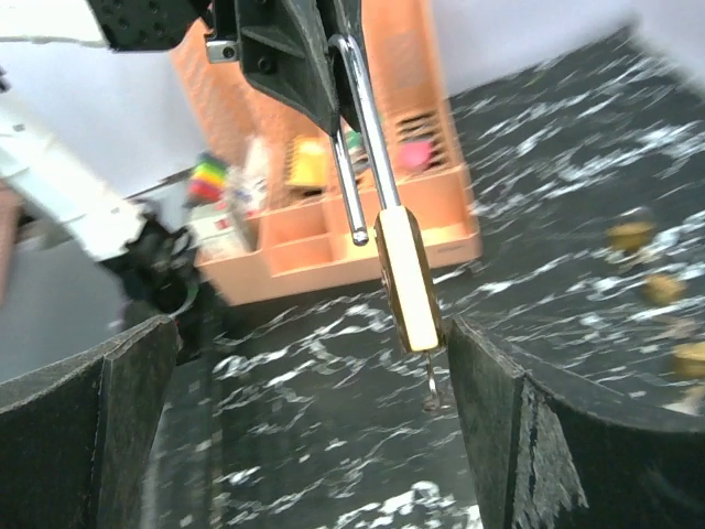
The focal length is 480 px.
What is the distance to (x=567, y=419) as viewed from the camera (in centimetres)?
7.5

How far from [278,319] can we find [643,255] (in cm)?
41.9

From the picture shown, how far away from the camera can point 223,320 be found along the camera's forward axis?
0.621m

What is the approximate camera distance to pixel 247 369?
563 millimetres

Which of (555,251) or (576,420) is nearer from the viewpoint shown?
(576,420)

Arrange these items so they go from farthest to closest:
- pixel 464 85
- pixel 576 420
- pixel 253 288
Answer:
pixel 464 85 → pixel 253 288 → pixel 576 420

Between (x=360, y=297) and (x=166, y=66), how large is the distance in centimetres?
46.8

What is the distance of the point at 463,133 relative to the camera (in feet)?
2.366

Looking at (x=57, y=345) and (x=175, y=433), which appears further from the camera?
(x=57, y=345)

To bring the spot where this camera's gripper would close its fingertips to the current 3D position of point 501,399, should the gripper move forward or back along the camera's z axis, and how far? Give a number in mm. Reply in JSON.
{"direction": "back", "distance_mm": 46}

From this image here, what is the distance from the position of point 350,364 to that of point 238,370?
0.140 m

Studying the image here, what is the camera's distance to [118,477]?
105 millimetres

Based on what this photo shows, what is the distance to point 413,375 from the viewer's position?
502mm

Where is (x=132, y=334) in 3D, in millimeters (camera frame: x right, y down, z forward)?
(-57, 18, 120)

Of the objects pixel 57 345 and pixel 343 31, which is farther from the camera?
pixel 57 345

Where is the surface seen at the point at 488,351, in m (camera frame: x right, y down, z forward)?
(0.031, 0.020, 0.111)

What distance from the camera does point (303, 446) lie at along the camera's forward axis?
48.5cm

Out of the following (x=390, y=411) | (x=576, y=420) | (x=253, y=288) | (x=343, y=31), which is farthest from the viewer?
(x=253, y=288)

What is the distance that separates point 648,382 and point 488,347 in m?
0.409

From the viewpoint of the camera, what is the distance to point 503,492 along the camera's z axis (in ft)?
0.333

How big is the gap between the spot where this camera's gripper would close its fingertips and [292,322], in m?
0.447

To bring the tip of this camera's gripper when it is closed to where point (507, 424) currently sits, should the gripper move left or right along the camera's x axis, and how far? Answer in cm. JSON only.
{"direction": "right", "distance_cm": 4.6}

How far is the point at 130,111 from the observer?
29.83 inches

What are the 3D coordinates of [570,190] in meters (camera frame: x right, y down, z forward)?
(0.268, -0.092, 0.599)

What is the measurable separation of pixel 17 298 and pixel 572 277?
0.845 metres

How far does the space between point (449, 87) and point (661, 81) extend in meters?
0.304

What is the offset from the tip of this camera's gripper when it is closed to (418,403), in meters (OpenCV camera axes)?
(0.079, 0.121, 0.333)
